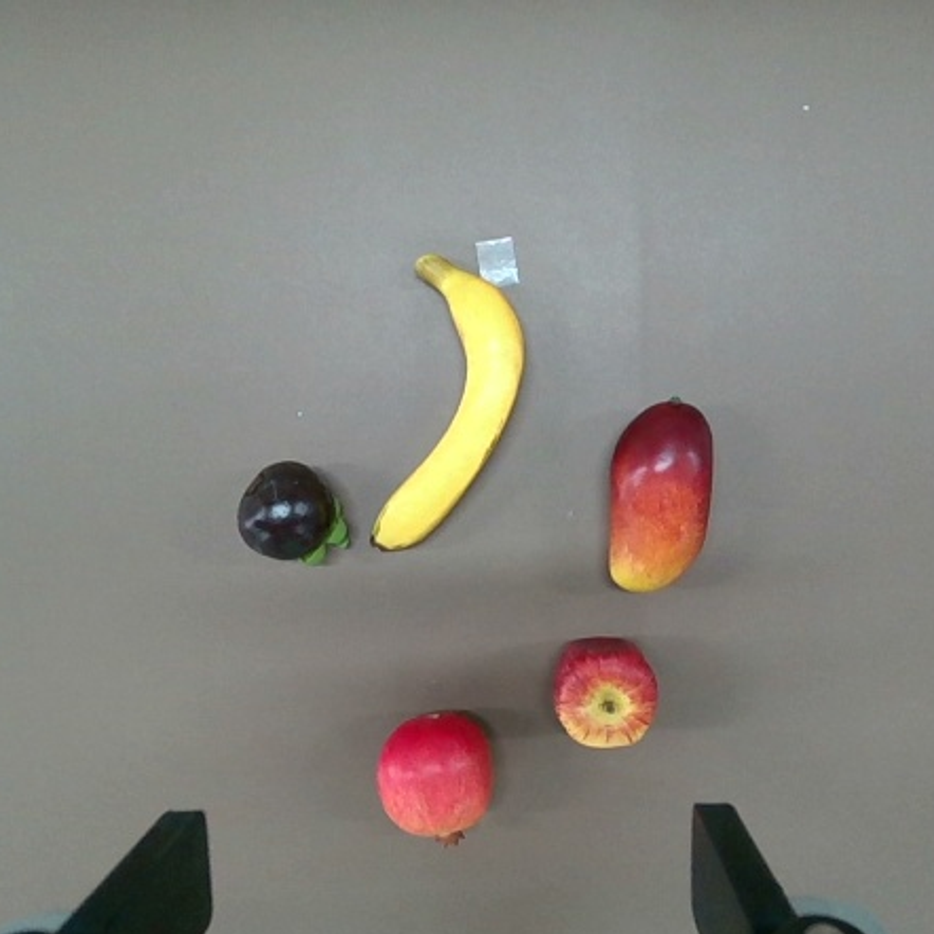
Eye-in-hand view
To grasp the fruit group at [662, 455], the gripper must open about 0.06 m.
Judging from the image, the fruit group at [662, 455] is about 0.12 m long.
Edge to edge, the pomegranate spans 0.07 m.
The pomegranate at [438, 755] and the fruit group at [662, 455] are 0.23 m apart.
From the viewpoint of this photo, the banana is 0.51 m away.
